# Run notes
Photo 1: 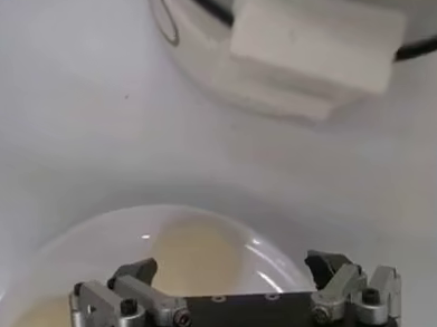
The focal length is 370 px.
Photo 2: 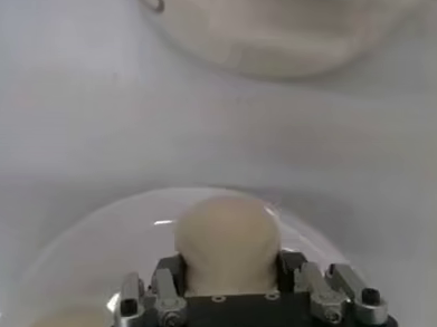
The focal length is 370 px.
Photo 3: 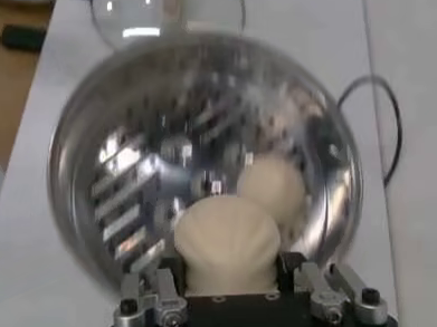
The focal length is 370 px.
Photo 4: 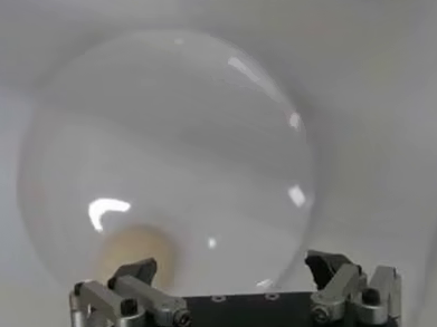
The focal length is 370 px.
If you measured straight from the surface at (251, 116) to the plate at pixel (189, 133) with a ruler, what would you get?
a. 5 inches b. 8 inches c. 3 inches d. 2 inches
c
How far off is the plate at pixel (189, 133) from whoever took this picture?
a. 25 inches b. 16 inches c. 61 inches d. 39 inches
b
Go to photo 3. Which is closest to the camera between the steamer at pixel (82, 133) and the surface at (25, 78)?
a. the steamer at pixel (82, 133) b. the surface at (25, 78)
a
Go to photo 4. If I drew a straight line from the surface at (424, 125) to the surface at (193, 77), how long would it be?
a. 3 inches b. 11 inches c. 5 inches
b
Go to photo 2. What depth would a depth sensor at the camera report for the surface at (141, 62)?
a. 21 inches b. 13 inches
b
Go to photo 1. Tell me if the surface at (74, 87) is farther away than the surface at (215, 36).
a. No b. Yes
b
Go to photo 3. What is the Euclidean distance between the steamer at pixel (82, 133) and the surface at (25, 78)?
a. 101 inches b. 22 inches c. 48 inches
c
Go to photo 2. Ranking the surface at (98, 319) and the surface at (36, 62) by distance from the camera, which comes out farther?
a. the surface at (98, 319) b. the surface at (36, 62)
b
